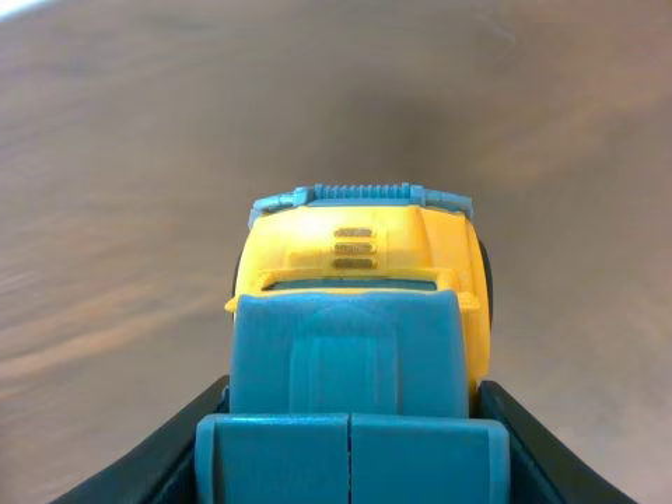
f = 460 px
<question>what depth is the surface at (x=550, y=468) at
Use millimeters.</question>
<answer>65</answer>
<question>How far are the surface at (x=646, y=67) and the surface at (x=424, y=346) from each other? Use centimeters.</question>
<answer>38.4</answer>
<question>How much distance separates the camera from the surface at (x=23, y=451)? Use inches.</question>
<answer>13.0</answer>
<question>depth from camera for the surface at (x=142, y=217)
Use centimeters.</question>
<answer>36.7</answer>
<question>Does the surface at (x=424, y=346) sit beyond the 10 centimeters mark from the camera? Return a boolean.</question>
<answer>False</answer>
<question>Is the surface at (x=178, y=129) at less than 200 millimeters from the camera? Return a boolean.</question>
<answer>False</answer>
